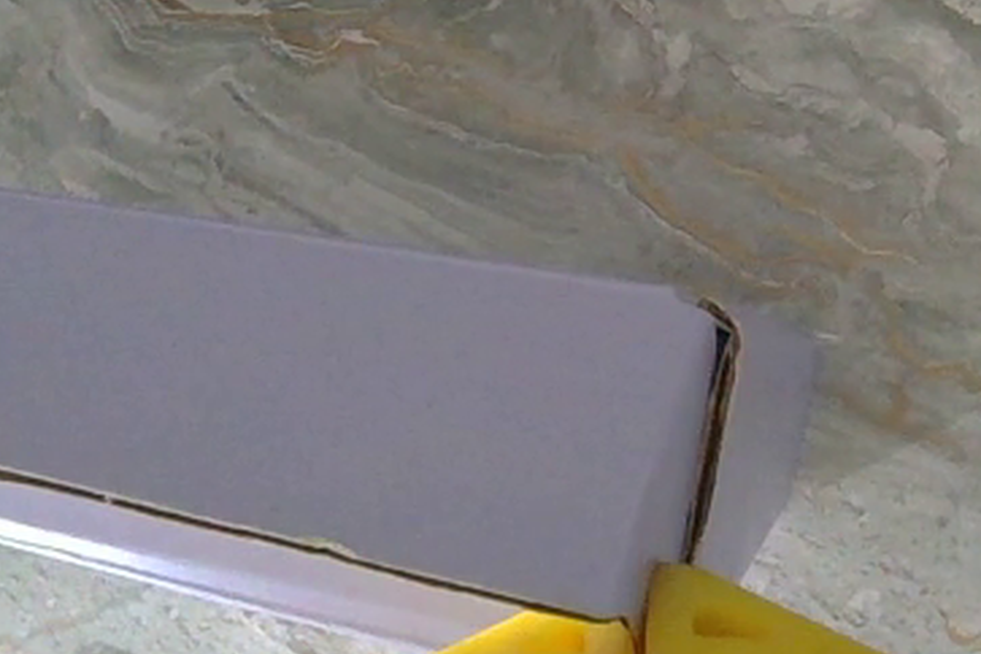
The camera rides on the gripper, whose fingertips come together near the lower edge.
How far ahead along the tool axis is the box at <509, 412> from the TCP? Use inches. 0.7
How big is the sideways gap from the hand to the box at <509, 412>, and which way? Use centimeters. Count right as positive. -1.2
